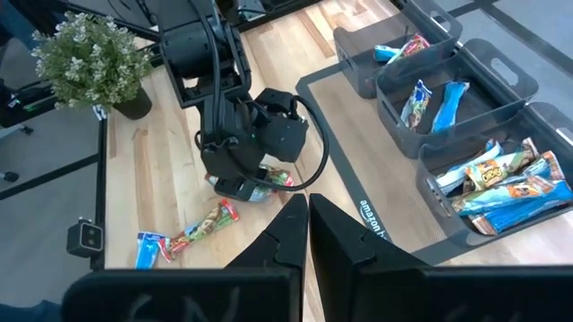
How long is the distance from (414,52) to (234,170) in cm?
37.5

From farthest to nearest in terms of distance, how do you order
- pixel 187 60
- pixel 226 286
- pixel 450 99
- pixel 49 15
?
pixel 49 15 > pixel 450 99 > pixel 187 60 > pixel 226 286

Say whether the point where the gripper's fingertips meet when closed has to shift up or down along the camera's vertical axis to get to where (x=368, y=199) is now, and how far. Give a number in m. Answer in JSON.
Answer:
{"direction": "down", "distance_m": 0.044}

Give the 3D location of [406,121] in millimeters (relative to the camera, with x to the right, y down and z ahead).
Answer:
(203, -63, 484)

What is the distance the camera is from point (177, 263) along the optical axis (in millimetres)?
464

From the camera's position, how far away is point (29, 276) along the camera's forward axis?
146.8 centimetres

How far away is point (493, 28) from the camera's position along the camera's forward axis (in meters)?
1.67

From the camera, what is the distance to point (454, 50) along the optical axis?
0.51 metres

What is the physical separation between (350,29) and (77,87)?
56.5 cm

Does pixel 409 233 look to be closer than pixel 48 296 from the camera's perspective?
Yes

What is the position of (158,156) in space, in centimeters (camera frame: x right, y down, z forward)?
(-25.3, -0.4, 58.5)

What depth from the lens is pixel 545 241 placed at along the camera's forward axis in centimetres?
37.8

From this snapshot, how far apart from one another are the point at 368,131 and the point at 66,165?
78.96 inches

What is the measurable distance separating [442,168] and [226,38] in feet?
1.19

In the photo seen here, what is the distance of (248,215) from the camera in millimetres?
482

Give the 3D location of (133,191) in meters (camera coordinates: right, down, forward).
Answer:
(-0.288, 0.063, 0.553)

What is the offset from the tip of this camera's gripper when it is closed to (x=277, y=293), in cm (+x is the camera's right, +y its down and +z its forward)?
(-1.1, -0.3, -7.5)

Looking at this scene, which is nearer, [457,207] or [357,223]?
[357,223]

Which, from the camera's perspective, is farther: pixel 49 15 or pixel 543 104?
pixel 49 15

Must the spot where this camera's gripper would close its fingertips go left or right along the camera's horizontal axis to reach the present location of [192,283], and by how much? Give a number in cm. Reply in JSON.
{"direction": "left", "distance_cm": 2.1}

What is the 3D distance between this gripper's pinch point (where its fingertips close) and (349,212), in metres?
0.36

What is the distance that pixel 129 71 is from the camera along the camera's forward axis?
52.5 centimetres

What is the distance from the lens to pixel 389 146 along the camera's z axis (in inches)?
19.48

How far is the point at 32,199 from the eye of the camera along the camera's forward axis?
5.686ft

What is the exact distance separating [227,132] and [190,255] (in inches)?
10.78

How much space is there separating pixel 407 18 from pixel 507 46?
1.44 metres

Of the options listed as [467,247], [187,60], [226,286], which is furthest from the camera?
[467,247]
